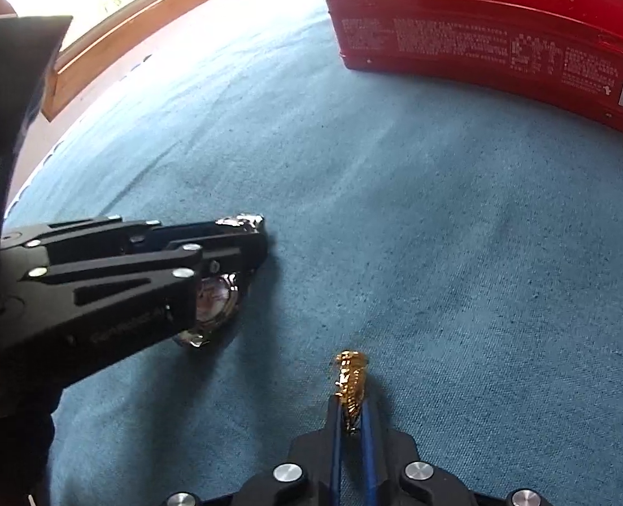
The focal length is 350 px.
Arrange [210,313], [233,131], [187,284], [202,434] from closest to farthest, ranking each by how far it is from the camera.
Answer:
[187,284] < [202,434] < [210,313] < [233,131]

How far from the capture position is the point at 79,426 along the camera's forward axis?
154 mm

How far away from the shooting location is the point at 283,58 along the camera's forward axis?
0.321 meters

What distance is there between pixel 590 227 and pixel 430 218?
0.259 feet

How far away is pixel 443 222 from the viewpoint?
0.149m

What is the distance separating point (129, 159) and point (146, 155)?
3.0 centimetres

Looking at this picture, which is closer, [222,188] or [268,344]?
[268,344]

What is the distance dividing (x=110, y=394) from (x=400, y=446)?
0.158 metres

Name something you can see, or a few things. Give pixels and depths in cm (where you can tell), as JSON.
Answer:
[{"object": "watch", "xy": [213, 299], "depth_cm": 15.6}, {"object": "wooden sill", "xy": [146, 18]}]

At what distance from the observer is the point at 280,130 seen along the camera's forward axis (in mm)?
232

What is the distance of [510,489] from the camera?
0.082 m

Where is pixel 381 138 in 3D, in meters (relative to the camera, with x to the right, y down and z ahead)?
(0.039, -0.068, 0.195)

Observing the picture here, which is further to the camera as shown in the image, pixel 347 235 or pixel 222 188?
pixel 222 188

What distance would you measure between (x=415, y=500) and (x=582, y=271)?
0.384ft

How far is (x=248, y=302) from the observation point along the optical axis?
160mm

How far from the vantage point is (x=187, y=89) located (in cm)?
36.5

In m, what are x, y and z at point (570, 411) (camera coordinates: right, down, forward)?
(0.092, 0.052, 0.088)

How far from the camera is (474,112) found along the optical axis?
0.188 metres
